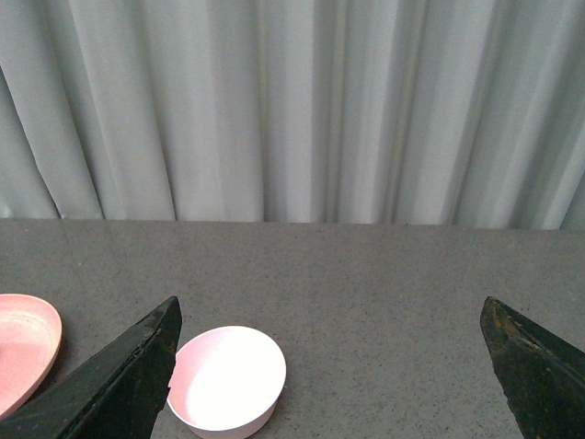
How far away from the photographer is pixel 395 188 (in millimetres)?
732

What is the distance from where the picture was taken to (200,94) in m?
0.60

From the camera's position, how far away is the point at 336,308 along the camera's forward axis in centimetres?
51.1

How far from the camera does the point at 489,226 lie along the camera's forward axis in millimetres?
730

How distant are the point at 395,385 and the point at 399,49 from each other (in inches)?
19.22

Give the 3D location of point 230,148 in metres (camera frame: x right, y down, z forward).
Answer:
(-0.109, -0.124, 0.646)

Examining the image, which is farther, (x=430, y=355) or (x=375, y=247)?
(x=375, y=247)

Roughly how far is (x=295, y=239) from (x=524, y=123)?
1.445ft

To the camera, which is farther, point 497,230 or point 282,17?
point 497,230

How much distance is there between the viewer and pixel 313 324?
0.49 metres

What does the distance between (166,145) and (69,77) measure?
182 millimetres

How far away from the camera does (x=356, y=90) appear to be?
0.63 metres

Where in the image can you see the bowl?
(230, 379)

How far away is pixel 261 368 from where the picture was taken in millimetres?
415

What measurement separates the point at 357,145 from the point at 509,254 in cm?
32.6

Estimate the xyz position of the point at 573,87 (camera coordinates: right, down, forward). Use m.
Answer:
(0.467, -0.219, 0.604)

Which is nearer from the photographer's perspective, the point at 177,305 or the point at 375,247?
the point at 177,305

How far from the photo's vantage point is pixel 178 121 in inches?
24.87
